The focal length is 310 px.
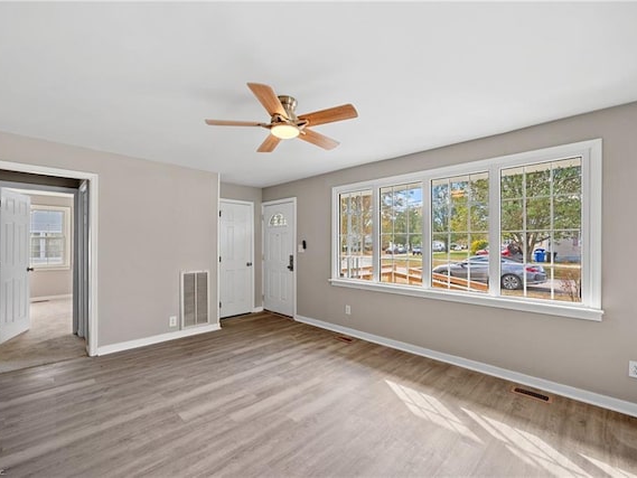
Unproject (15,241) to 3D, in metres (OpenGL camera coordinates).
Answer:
(-4.31, -0.03, -4.45)

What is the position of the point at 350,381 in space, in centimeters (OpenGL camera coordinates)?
(33, -142, -305)

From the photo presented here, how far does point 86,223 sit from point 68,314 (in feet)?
9.79

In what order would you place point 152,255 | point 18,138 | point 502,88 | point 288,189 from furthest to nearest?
point 288,189 > point 152,255 > point 18,138 > point 502,88

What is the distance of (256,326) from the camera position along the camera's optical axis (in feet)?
16.5

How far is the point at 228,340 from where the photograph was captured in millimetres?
4301

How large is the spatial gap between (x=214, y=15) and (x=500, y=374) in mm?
3760

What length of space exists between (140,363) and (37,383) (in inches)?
34.0

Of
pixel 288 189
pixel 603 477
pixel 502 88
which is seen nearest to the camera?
pixel 603 477

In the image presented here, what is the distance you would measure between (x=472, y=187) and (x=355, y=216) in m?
1.70

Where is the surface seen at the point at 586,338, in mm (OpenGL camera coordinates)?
(2313, -861, -2598)

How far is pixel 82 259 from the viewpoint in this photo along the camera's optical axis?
14.3ft

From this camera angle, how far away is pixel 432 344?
11.8 feet

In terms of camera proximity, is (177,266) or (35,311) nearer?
(177,266)

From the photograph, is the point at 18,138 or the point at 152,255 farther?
the point at 152,255

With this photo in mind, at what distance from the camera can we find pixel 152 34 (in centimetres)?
169

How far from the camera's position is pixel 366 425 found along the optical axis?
2.31m

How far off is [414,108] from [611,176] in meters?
1.73

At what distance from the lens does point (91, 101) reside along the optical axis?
2.49 m

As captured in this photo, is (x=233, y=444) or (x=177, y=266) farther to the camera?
(x=177, y=266)

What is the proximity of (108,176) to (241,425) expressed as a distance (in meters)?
3.35

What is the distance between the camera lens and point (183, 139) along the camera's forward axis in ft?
11.0

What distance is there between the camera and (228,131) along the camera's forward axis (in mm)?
3104
